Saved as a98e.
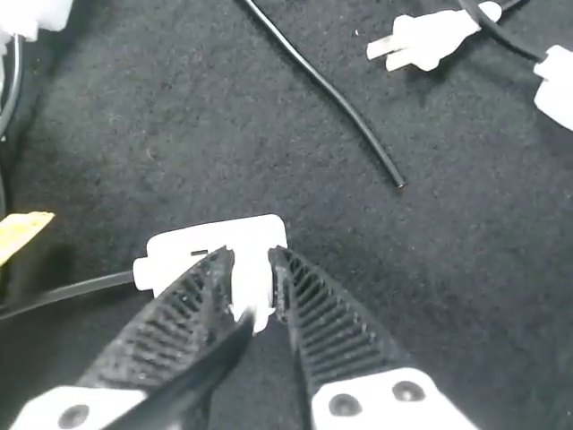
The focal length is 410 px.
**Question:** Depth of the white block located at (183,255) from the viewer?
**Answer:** ~13.8 centimetres

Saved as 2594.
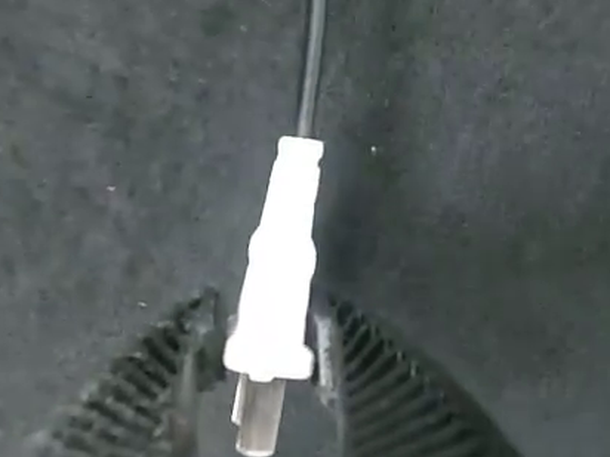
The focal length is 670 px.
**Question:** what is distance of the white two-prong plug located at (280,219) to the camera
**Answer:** ~12.0 centimetres

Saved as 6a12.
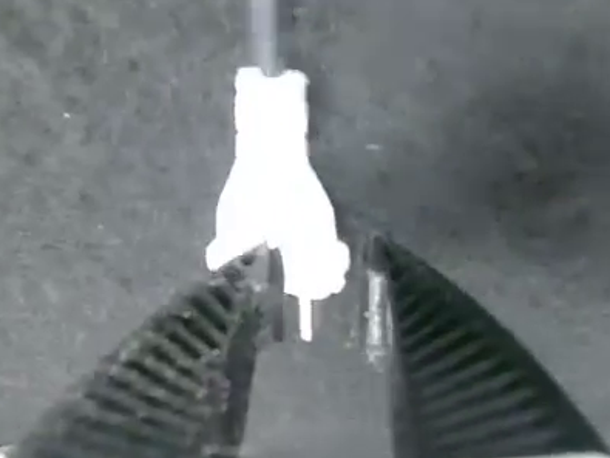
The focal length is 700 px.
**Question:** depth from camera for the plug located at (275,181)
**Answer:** ~12.4 centimetres

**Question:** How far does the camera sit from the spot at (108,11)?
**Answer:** ~11.2 centimetres

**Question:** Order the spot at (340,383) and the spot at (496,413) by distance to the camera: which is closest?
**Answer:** the spot at (496,413)

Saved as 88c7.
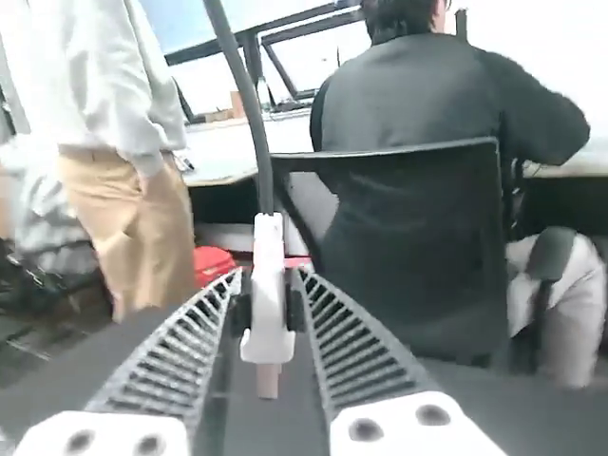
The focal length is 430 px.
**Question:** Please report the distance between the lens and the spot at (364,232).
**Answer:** ~72.7 centimetres

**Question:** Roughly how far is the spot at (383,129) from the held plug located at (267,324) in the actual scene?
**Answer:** ~66.5 centimetres

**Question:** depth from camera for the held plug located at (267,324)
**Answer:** ~12.5 centimetres

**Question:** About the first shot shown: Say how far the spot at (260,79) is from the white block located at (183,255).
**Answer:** ~7.0 centimetres

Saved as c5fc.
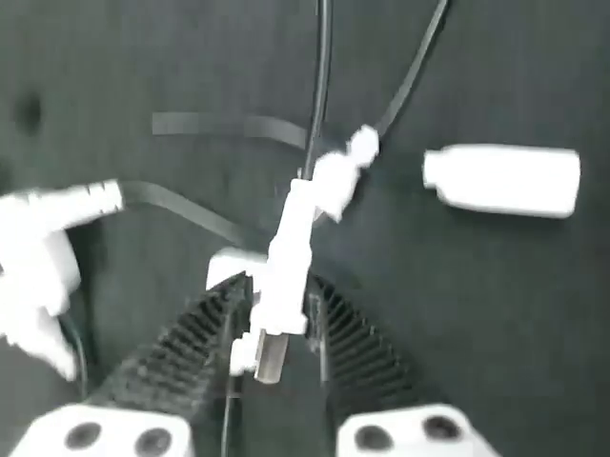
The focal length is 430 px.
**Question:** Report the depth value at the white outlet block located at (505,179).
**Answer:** ~17.3 centimetres

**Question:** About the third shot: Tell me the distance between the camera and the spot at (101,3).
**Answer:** ~11.1 centimetres

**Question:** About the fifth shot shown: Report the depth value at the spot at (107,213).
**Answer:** ~22.3 centimetres

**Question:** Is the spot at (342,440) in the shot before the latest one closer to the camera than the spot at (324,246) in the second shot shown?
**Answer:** yes

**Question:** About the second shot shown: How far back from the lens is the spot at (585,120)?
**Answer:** ~14.1 centimetres

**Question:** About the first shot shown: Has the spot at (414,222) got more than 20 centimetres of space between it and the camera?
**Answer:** no

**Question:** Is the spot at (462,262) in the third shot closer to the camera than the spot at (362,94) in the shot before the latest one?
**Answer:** yes

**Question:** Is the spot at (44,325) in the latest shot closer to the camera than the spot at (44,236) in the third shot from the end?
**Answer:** no

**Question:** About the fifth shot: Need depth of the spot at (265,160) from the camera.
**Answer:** ~20.9 centimetres

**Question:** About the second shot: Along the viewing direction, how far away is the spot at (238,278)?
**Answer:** ~15.1 centimetres

